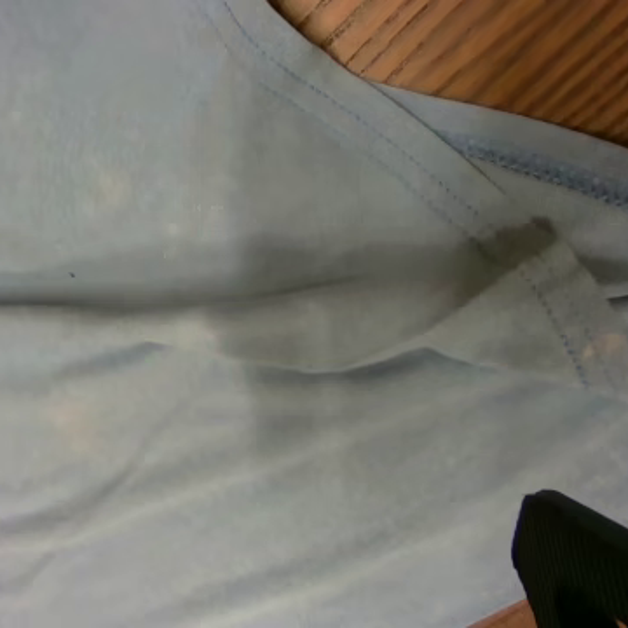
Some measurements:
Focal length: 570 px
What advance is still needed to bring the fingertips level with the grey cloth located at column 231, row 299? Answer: 0.106 meters forward.
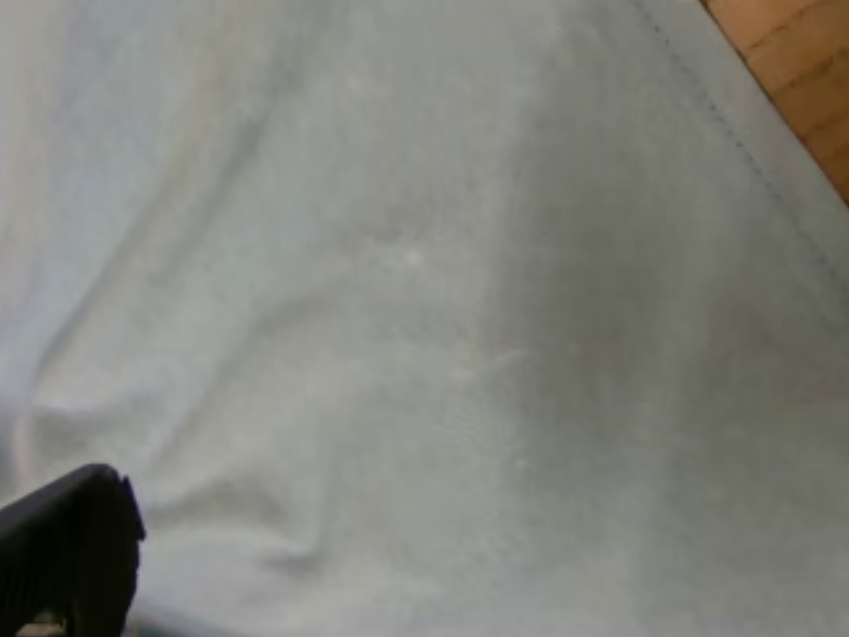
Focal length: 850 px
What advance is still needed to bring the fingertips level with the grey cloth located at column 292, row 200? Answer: 0.106 meters forward.
